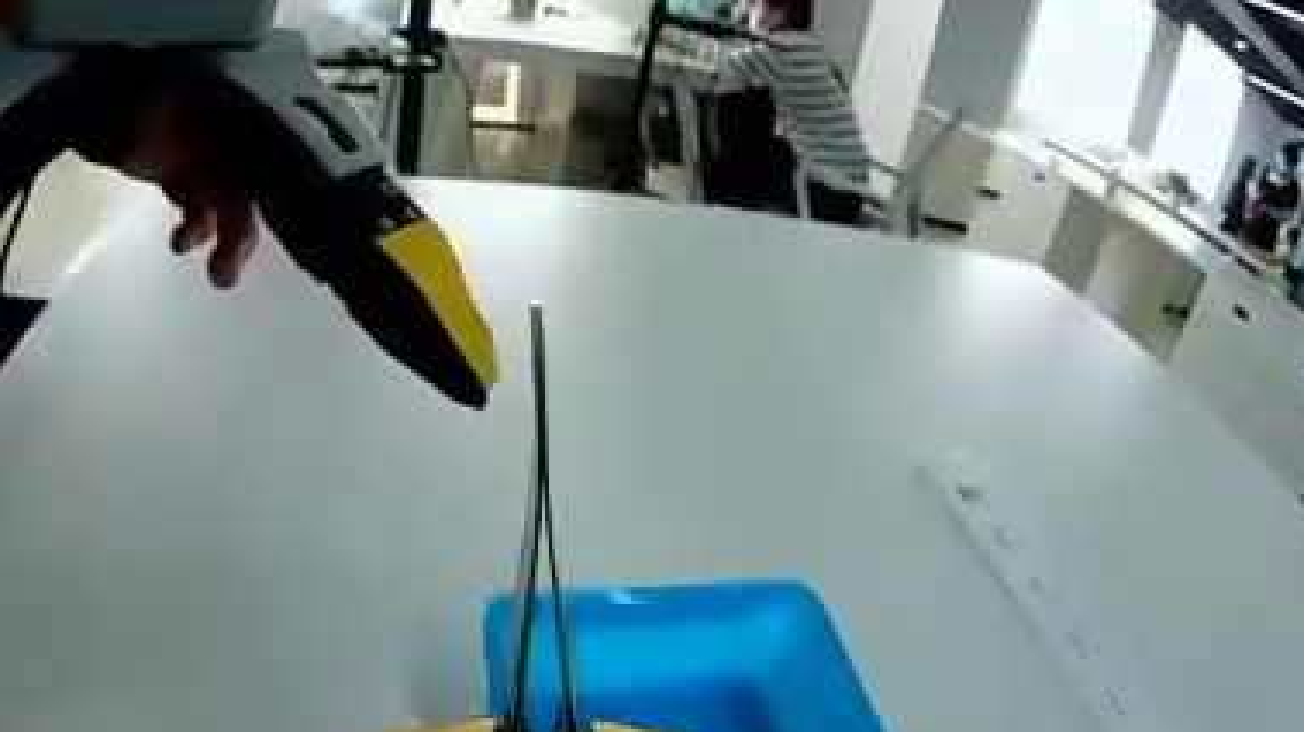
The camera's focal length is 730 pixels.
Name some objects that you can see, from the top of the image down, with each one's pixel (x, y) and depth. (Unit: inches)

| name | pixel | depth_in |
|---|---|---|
| white office chair | [895, 198] | 73.0 |
| white cabinet | [1019, 205] | 105.5 |

